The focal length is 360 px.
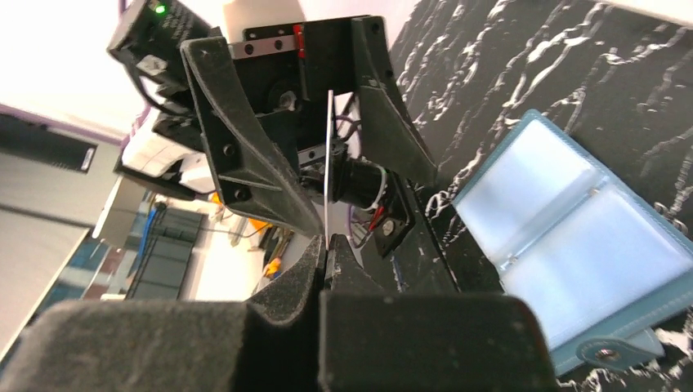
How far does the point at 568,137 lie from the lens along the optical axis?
0.241m

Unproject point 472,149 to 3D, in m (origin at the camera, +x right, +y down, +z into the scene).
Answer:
(0.124, -0.050, 0.350)

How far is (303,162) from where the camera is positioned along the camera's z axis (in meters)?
0.258

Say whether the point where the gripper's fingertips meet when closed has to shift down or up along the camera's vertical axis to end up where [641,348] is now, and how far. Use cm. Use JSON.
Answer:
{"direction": "down", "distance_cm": 5.8}

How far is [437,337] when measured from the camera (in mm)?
31

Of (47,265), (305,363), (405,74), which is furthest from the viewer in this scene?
(47,265)

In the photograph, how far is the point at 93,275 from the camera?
2.631m

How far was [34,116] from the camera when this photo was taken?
67.1 centimetres

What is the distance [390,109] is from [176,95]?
182mm

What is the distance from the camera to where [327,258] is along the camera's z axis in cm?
11.4

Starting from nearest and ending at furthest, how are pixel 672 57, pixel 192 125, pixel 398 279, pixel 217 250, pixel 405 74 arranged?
1. pixel 672 57
2. pixel 192 125
3. pixel 398 279
4. pixel 405 74
5. pixel 217 250

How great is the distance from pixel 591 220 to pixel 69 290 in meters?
3.272

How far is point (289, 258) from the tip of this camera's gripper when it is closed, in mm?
745

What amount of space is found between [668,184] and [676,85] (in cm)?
6.1

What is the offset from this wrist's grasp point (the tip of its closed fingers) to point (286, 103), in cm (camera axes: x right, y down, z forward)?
(-3.2, -8.0, 8.2)

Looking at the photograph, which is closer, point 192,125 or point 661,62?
point 661,62

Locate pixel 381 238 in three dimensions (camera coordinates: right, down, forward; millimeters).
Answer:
(44, 50, 453)

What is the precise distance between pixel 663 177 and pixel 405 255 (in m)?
0.250

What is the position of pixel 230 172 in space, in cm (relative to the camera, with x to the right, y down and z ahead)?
(-7.0, -1.6, 21.1)

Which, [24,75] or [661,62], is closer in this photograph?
[661,62]

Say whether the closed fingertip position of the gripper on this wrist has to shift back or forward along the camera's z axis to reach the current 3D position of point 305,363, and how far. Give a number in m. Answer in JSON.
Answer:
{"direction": "back", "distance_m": 0.095}

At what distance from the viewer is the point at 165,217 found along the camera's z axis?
2610 mm

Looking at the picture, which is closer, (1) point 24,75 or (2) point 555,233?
(2) point 555,233

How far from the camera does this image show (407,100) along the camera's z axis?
514mm

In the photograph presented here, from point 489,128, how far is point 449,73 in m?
0.129

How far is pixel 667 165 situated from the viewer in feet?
0.640
